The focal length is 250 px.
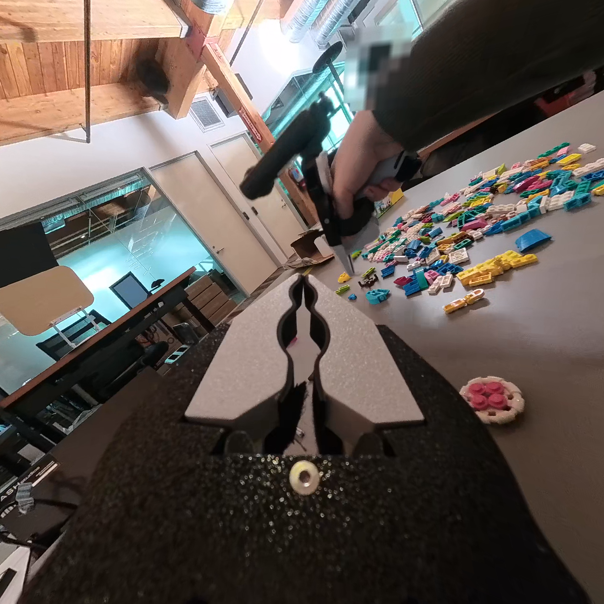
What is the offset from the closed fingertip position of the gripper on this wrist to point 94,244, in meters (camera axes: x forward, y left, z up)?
(3.058, 2.629, 0.708)

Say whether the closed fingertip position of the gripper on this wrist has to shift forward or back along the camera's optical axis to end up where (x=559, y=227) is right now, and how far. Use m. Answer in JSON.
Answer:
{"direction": "forward", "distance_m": 0.069}

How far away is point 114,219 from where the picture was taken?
3397mm

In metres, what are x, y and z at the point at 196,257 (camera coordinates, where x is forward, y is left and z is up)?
(4.020, 1.679, 0.711)

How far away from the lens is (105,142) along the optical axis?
3384 mm

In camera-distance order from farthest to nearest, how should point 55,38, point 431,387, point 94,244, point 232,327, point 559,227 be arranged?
point 94,244 > point 55,38 > point 559,227 > point 232,327 > point 431,387

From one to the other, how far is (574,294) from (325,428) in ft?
0.618

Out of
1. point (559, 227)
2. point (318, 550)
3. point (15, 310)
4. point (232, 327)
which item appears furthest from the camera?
point (15, 310)

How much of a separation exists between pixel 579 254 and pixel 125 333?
174.9 centimetres

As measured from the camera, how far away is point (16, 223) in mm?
2815

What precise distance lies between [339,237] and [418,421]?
0.254m

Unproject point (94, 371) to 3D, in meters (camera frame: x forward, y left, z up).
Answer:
(1.921, 1.570, -0.530)

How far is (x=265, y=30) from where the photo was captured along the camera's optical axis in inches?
152.99

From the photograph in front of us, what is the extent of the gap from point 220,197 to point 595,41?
4.851 meters

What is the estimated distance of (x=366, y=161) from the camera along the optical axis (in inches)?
9.58

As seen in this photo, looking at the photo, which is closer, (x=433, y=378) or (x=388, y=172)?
(x=433, y=378)

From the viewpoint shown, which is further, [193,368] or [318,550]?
[193,368]

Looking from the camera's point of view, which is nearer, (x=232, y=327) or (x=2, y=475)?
(x=232, y=327)

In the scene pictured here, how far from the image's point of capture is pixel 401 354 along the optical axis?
8.3cm

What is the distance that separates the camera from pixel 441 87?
189 mm

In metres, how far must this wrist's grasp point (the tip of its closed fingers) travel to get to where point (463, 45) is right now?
0.195

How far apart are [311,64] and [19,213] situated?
4.746 metres

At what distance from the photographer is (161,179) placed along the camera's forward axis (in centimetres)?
382.0

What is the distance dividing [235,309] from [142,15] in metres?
3.515

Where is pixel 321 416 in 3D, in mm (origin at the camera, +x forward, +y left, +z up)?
(79, -6, -36)

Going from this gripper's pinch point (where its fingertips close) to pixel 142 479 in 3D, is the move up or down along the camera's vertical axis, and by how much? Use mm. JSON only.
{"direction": "down", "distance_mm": 52}

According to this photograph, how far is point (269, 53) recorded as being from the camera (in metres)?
3.988
